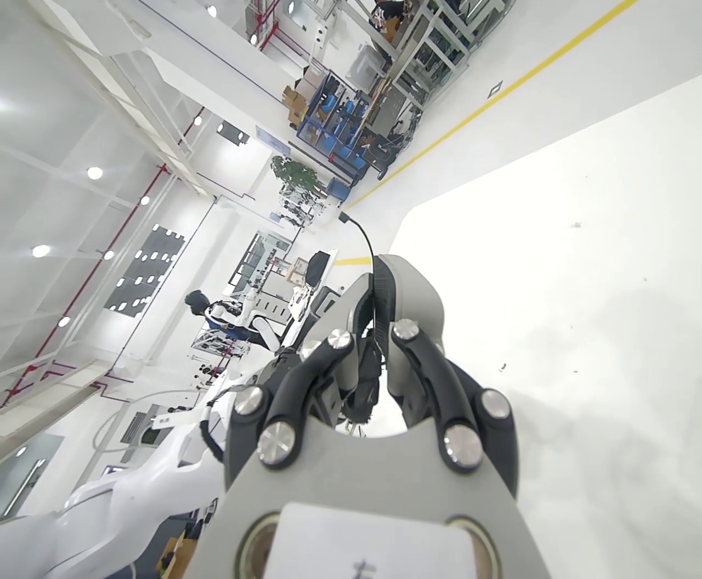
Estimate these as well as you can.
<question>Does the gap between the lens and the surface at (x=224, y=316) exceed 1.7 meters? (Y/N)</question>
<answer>Y.</answer>
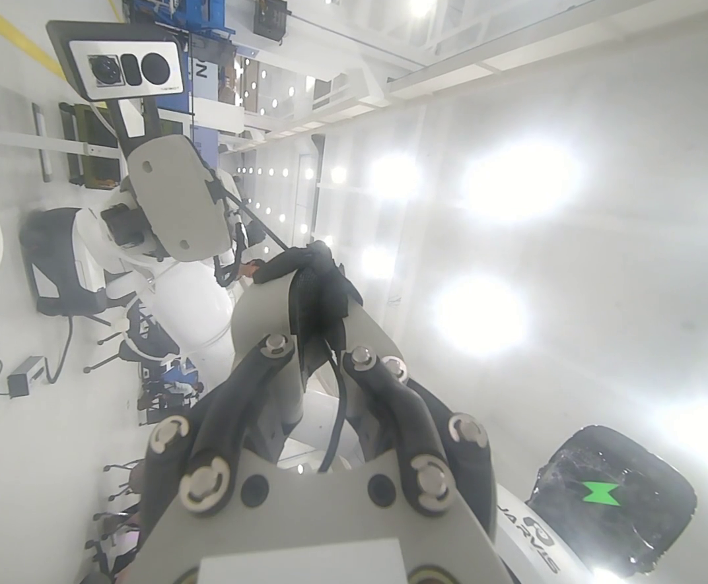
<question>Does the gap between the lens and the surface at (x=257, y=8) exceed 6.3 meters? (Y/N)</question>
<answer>N.</answer>
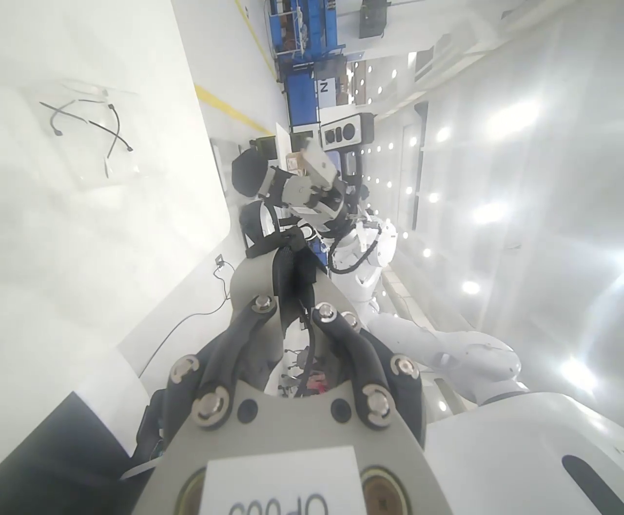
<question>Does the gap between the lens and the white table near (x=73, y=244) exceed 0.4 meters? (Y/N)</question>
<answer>N.</answer>
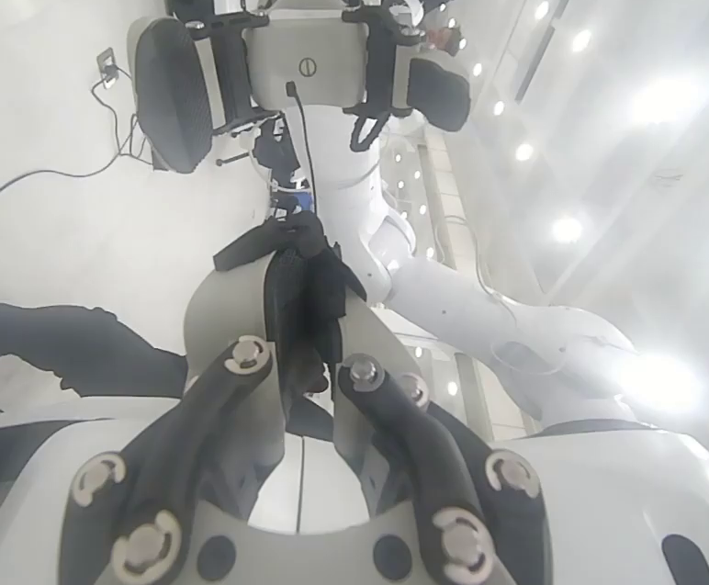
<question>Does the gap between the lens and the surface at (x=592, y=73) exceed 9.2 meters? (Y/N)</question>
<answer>N.</answer>
